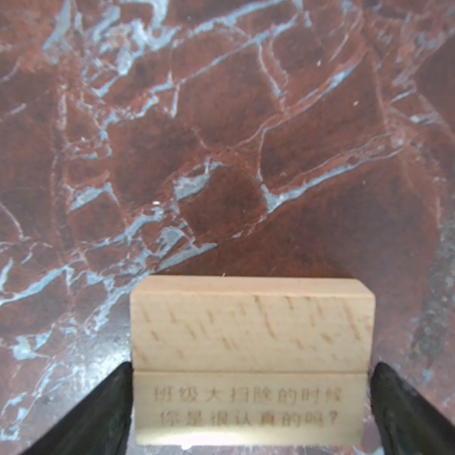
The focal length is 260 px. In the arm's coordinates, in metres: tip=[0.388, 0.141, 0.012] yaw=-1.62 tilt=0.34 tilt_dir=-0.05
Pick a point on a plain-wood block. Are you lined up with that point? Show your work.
Plain-wood block: pixel (250, 325)
Spot straight below the gripper: (247, 374)
Offset right in the picture ≈ 0.001 m
Offset up in the picture ≈ 0.023 m
Picture right, in the arm's axes = (cos(yaw), sin(yaw)) = (cos(-1.62), sin(-1.62)) = (-0.049, -0.999)
Picture up, in the arm's axes = (-sin(yaw), cos(yaw)) = (0.999, -0.049)
Move = offset right × picture right + offset up × picture up = 0.001 × (-0.049, -0.999) + 0.023 × (0.999, -0.049) = (0.023, -0.002) m
New position = tip + move = (0.388, 0.141) + (0.023, -0.002) = (0.411, 0.139) m
Distance to move = √(0.023² + (-0.002)²) = 0.023 m
Lined up (within 0.02 m)? 0.023 ≥ 0.02, so no
